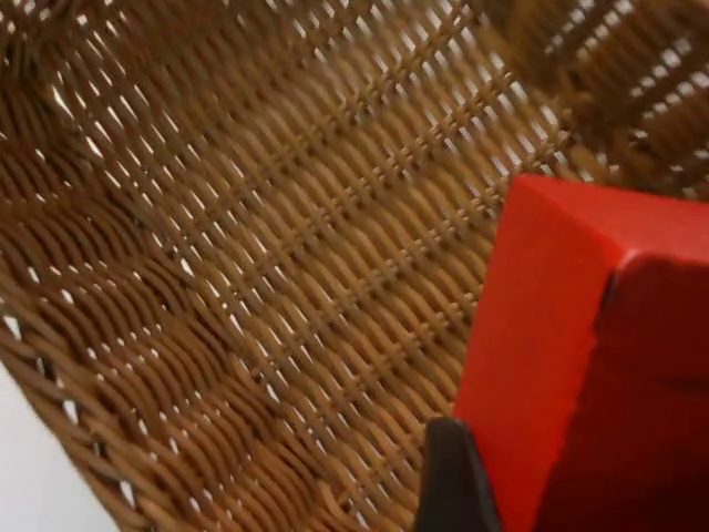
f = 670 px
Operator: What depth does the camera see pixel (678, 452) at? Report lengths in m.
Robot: The distance between the lens and pixel (678, 452) is 0.093 meters.
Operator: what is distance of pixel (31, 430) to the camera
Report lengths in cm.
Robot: In camera coordinates, pixel (31, 430) has a depth of 32.4 centimeters.
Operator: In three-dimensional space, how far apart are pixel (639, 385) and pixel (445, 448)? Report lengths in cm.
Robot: The distance separating pixel (639, 385) and pixel (445, 448) is roughly 3.0 centimeters.
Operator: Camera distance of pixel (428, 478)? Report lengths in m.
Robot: Pixel (428, 478) sits 0.095 meters from the camera.
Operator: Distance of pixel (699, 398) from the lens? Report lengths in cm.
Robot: In this image, the depth of pixel (699, 398) is roughly 9.0 centimeters.
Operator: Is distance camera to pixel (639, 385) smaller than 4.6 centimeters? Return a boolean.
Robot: False
